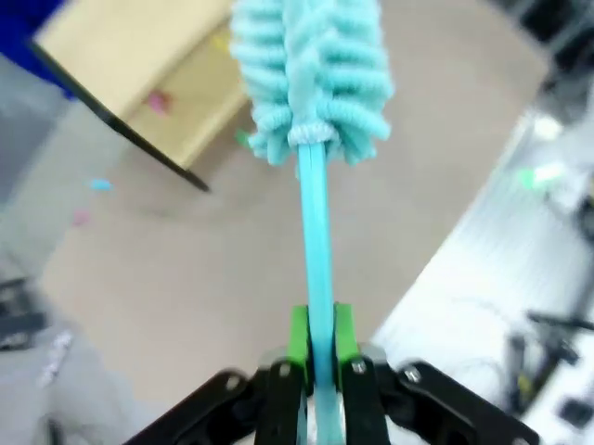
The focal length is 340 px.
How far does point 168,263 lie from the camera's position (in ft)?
1.908

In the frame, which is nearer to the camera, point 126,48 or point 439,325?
point 126,48

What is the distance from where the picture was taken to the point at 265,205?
0.593m

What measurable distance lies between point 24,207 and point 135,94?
6.156 ft

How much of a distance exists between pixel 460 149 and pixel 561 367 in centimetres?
60.6

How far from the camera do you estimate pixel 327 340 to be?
0.134m

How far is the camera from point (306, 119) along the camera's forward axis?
12.6 centimetres

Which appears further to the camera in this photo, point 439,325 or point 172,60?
point 439,325

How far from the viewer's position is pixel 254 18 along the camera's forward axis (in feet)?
0.413

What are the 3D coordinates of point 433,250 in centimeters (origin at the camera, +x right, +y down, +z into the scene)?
(24.6, 4.1, 59.0)

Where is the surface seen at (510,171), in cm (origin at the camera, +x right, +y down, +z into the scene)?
(55.4, -14.9, 76.0)

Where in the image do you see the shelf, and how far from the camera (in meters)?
[138,65], 0.260 meters

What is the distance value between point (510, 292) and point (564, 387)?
313 mm

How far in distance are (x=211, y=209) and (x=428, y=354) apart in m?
0.579

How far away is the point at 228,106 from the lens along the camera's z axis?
17.40 inches

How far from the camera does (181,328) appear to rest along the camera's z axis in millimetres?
573

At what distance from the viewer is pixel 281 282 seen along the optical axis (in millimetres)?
582

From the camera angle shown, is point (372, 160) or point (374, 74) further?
point (372, 160)
